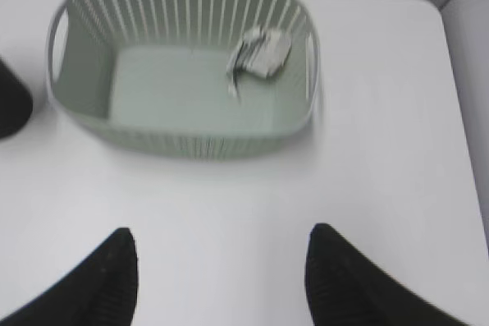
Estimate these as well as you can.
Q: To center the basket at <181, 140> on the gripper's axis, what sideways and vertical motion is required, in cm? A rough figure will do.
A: Left 3 centimetres, down 3 centimetres
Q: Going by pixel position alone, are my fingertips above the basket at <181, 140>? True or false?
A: False
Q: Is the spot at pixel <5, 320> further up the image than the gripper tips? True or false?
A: False
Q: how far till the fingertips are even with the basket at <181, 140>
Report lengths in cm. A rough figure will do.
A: About 19 centimetres
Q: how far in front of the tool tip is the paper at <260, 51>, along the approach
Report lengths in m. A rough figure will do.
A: About 0.28 metres
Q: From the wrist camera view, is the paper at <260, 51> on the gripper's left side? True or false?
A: False
